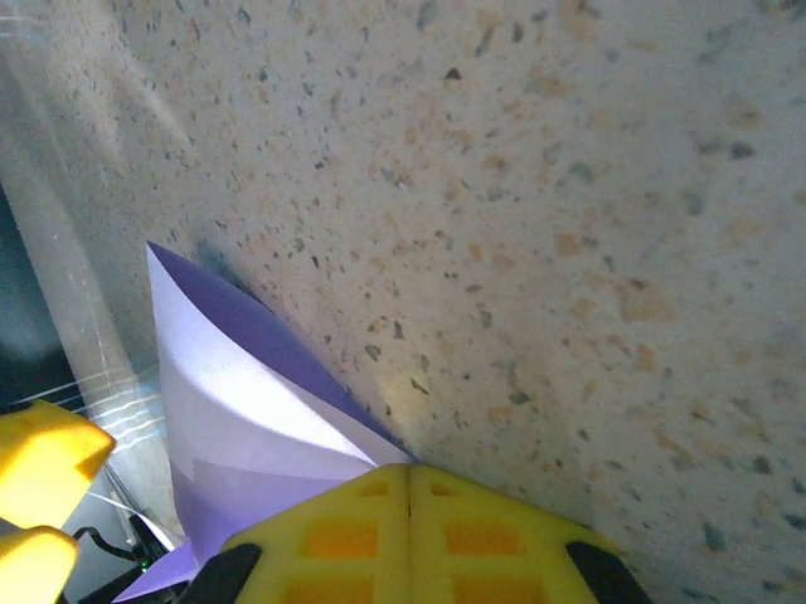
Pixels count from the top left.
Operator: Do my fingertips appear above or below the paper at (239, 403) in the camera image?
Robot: below
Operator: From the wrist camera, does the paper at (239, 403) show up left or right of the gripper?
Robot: left
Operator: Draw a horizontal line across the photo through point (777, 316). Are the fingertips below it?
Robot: yes
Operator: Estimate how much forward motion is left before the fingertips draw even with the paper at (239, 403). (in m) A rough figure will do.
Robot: 0.03 m
